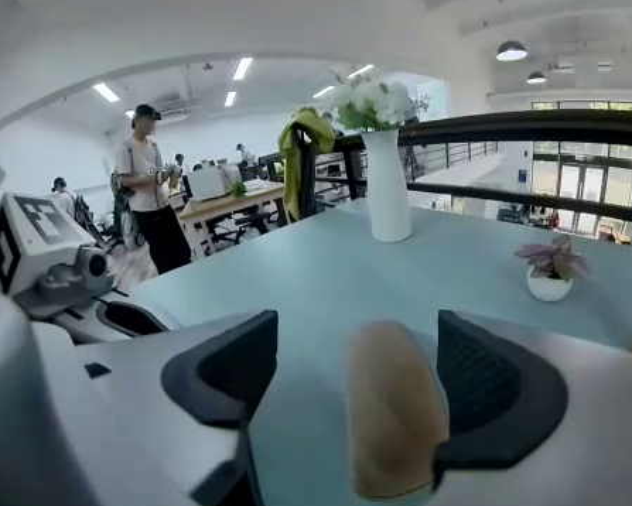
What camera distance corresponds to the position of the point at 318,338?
0.913ft

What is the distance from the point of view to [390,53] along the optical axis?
2.27 m

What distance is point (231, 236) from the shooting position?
9.577ft

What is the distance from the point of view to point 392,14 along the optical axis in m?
1.92

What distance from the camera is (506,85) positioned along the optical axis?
297.5 centimetres

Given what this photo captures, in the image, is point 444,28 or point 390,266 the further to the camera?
point 444,28

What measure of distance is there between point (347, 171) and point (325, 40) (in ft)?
8.03

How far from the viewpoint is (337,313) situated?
0.31 metres

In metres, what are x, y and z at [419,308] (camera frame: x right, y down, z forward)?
(0.136, 0.080, 0.270)

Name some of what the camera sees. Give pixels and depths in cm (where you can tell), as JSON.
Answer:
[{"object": "small potted plant", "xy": [549, 272], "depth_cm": 16.7}, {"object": "bread roll", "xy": [395, 407]}]

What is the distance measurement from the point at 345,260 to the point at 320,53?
2943 millimetres

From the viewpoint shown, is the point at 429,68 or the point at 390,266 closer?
the point at 390,266

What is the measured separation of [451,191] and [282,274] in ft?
1.93

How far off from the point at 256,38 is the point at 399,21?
8.004 ft

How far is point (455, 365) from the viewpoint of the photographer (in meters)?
0.07

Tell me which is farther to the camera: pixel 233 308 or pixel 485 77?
pixel 485 77

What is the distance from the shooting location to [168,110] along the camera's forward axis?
13.036 feet

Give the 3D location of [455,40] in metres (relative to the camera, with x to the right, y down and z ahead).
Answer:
(2.729, -4.307, 2.401)
